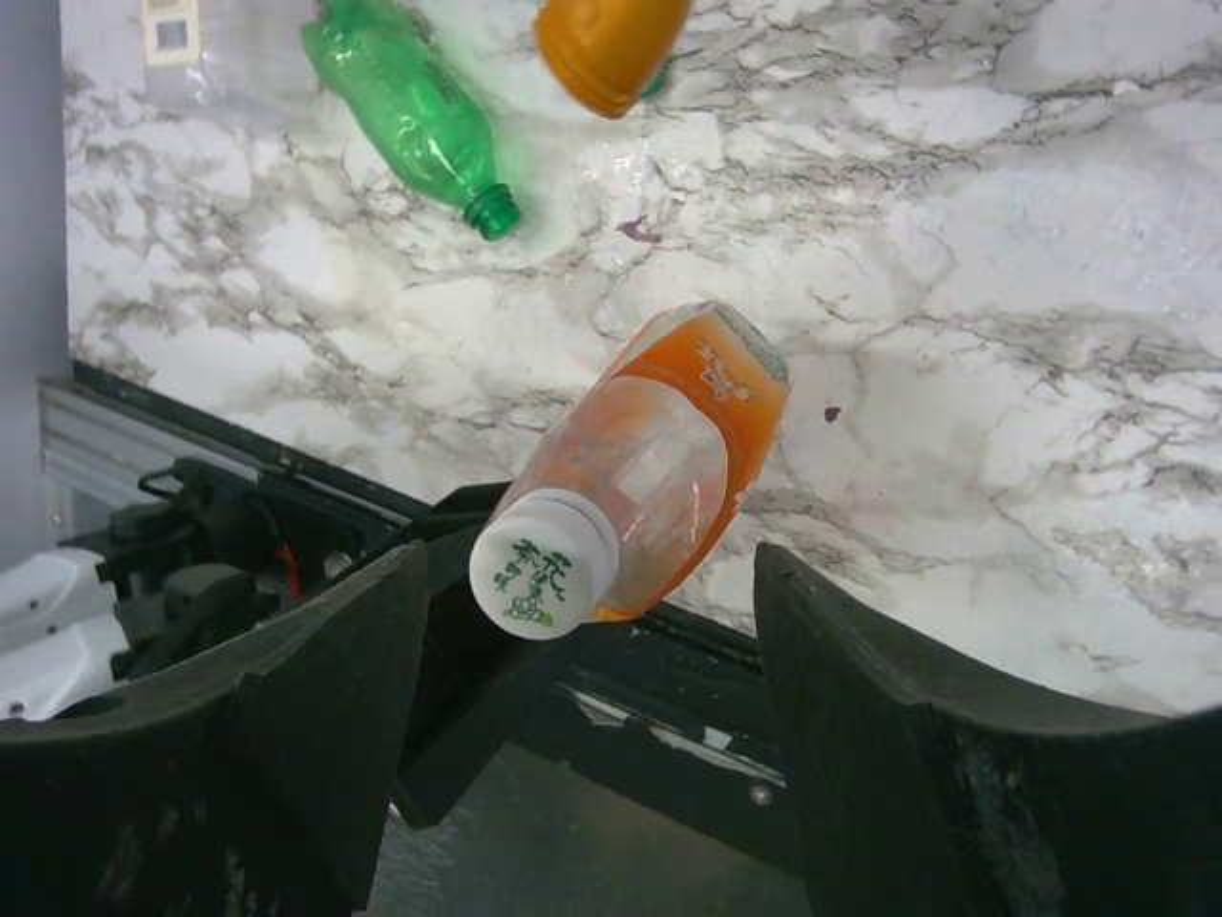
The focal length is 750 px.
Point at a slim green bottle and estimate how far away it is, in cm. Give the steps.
Pixel: (367, 52)
Endpoints: (378, 149), (457, 86)
Apparent size = √((457 - 378)² + (149 - 86)²) = 101 px
Physical size ≈ 5.6 cm
Distance from the camera = focal length × physical size / apparent size = 750 × 5.6 / 101 = 41.6 cm
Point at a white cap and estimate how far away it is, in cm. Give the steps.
Pixel: (545, 558)
Endpoints: (505, 629), (581, 497)
Apparent size = √((581 - 505)² + (629 - 497)²) = 152 px
Physical size ≈ 3.4 cm
Distance from the camera = focal length × physical size / apparent size = 750 × 3.4 / 152 = 16.8 cm
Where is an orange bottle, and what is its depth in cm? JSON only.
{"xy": [634, 486], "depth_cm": 18.2}
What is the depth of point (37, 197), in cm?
63.2
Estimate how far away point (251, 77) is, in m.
0.446
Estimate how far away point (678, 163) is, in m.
0.404
